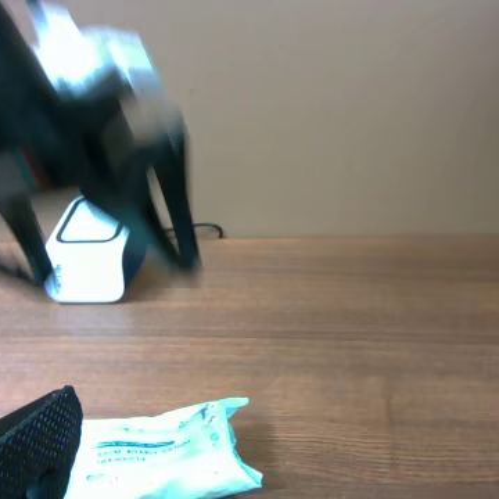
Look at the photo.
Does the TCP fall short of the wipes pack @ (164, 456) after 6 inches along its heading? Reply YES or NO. NO
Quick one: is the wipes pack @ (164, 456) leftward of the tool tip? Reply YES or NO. YES
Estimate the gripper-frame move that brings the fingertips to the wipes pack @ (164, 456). 3.2 inches left, 6.2 inches down, 4.8 inches forward
